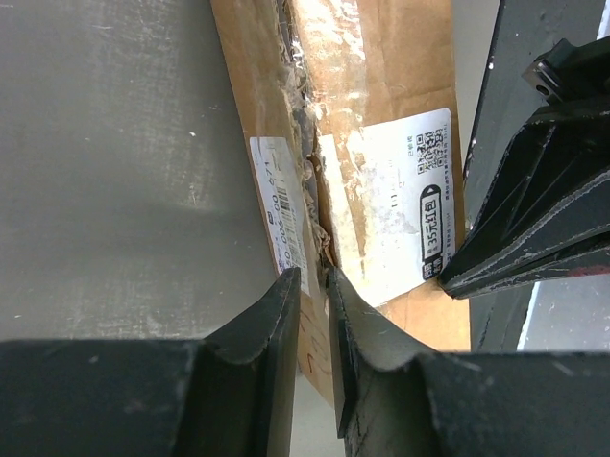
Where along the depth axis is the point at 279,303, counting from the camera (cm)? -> 10.4 cm
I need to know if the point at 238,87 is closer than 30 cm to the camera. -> yes
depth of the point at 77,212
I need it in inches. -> 6.3 in
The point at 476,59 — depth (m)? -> 0.254 m
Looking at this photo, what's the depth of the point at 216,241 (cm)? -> 19.3 cm
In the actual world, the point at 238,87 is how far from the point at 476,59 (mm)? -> 179 mm
